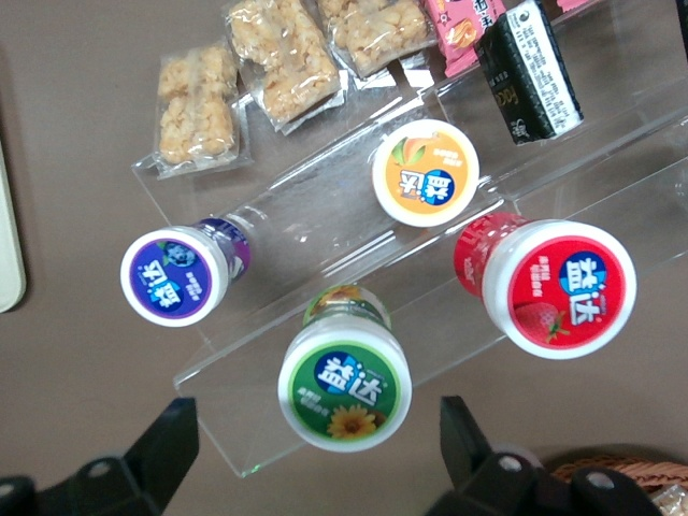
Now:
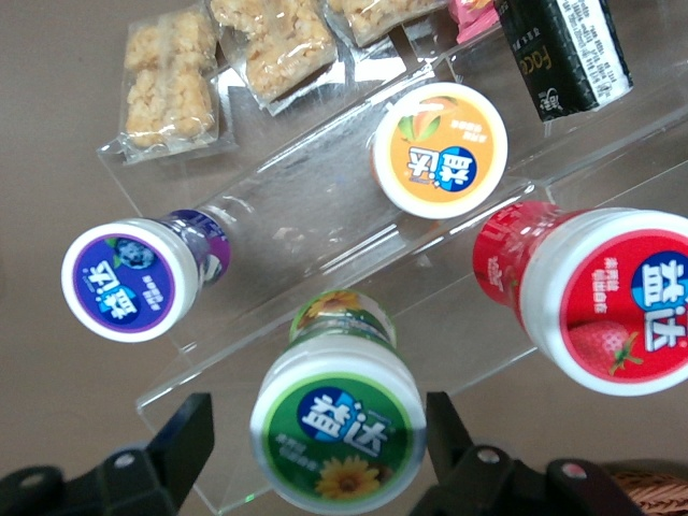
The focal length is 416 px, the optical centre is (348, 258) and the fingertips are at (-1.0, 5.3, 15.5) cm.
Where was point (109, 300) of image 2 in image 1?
[158, 292]
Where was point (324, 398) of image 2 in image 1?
[334, 360]
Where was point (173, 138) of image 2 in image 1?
[200, 156]
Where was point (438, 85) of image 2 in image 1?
[422, 122]
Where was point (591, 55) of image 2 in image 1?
[549, 95]
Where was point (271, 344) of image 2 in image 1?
[286, 330]
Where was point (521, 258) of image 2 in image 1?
[486, 257]
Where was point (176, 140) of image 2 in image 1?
[203, 158]
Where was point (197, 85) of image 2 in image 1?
[221, 111]
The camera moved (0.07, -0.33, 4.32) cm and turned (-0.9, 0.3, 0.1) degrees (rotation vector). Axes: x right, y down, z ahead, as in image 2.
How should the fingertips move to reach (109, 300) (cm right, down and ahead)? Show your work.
In image 1: (158, 292)
Lens distortion: small
Without the rotation = (158, 292) rotated by (0.9, -0.3, -0.1) degrees = (156, 286)
Disparity in x = 156 − 109 = 47 px
Pixels from centre = 156 − 348 = -192 px
Depth = (focal length × move right − pixels from centre × move ahead) ÷ disparity = (416 × 0.07 − (-192) × 4.32) ÷ 47 = (29.12 − (-829.44)) ÷ 47 = 858.56 ÷ 47 = 18.3 cm
Right of the camera ≈ -10.7 cm
Down from the camera ≈ 1.9 cm
From the fingertips = (right, down, depth) − fingertips = (-10.7, 1.9, 18.3) − (-1.0, 5.3, 15.5) = (-9.7, -3.4, 2.8) cm
Would closing now pinch that exact spot? no
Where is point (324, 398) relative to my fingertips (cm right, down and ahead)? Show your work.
In image 1: (334, 360)
Lens distortion: small
Without the rotation = (334, 360) rotated by (0.9, -0.3, -0.1) degrees = (332, 353)
Disparity in y = 353 − 398 = -45 px
Pixels from centre = 353 − 258 = 95 px
Depth = (focal length × move down − pixels from centre × move ahead) ÷ disparity = (416 × (-0.33) − 95 × 4.32) ÷ (-45) = (-137.28 − 410.4) ÷ (-45) = -547.68 ÷ (-45) = 12.2 cm
Right of the camera = (x − centre x) × depth ÷ focal length = (324 − 348) × 12.2 ÷ 416 = -0.7 cm
Down from the camera = (y − centre y) × depth ÷ focal length = (398 − 258) × 12.2 ÷ 416 = 4.1 cm
From the fingertips = (right, down, depth) − fingertips = (-0.7, 4.1, 12.2) − (-1.0, 5.3, 15.5) = (0.3, -1.2, -3.3) cm
Would closing now pinch that exact spot? maybe
